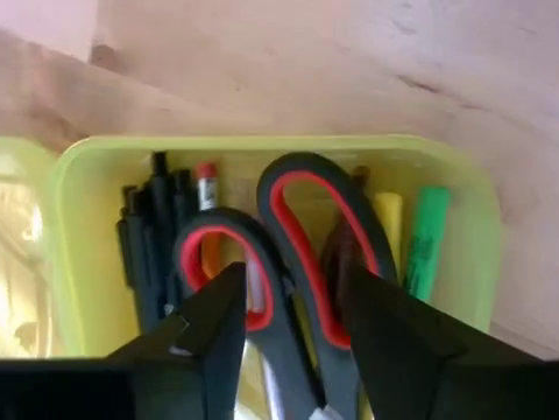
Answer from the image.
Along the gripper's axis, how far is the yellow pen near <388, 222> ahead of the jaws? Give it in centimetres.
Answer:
1.7 cm
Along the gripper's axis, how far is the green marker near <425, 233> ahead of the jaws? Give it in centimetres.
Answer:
1.6 cm
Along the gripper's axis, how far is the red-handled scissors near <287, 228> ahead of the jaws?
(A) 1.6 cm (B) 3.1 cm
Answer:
(A)
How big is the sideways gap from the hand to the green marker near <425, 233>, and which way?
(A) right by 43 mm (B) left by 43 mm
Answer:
(A)
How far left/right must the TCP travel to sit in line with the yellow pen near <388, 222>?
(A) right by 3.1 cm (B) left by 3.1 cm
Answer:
(A)
